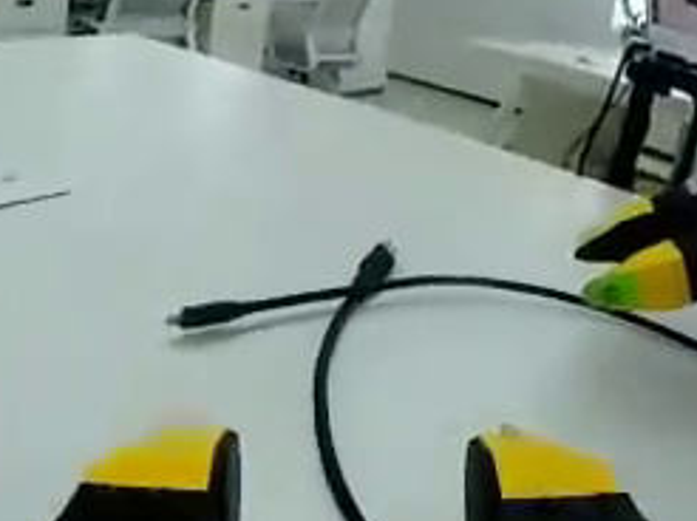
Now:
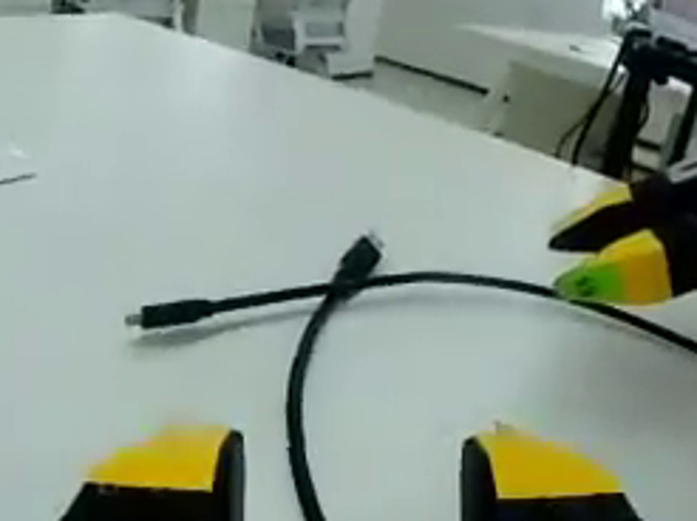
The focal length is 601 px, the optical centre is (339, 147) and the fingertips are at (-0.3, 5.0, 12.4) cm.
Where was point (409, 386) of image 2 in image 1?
[425, 379]
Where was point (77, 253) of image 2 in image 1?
[113, 263]
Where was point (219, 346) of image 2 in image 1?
[250, 344]
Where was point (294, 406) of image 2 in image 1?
[320, 395]
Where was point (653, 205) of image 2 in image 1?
[672, 216]
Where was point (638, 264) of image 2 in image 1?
[660, 273]
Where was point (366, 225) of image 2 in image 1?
[382, 233]
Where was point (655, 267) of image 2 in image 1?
[676, 275]
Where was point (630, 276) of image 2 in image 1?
[652, 283]
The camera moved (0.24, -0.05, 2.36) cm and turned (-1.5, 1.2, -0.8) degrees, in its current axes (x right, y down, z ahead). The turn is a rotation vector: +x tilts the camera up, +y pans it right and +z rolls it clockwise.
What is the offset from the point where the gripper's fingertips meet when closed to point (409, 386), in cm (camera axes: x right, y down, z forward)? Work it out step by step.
In image 1: (425, 379)
Lens distortion: significant, but it mostly cancels in the depth
With the camera's turn undone = (425, 379) rotated by (1.5, -1.2, 0.8) degrees = (408, 362)
Shift in y = 362 - 386 = -24 px
Pixels from centre = 362 - 147 = 215 px
Depth = (focal length · move down - pixels from centre · move ahead) / shift = (601 · (-0.05) - 215 · 2.36) / (-24) = (-30.05 - 507.4) / (-24) = -537.45 / (-24) = 22.4 cm
Right of the camera ≈ 2.8 cm
Down from the camera ≈ 9.5 cm
From the fingertips = (right, down, depth) - fingertips = (2.8, 9.5, 22.4) - (-0.3, 5.0, 12.4) = (3.1, 4.5, 10.0) cm
Would the fingertips close on that exact spot? no
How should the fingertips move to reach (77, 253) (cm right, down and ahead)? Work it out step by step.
In image 1: (113, 263)
Lens distortion: too large to triangulate
Depth ≈ 27.1 cm
Right of the camera ≈ -12.8 cm
Down from the camera ≈ 5.2 cm
From the fingertips = (right, down, depth) - fingertips = (-12.8, 5.2, 27.1) - (-0.3, 5.0, 12.4) = (-12.5, 0.2, 14.7) cm
Would the fingertips close on that exact spot? no
